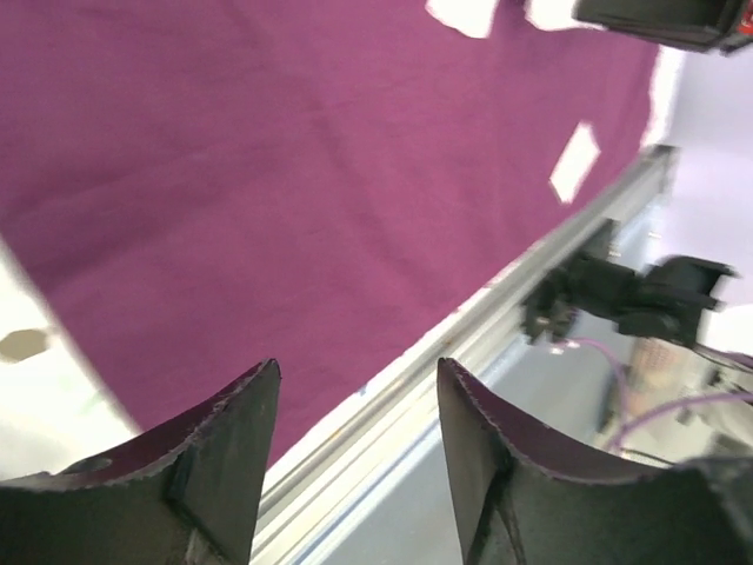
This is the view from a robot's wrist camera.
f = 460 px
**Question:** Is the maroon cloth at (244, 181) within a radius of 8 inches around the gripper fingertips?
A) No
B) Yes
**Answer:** B)

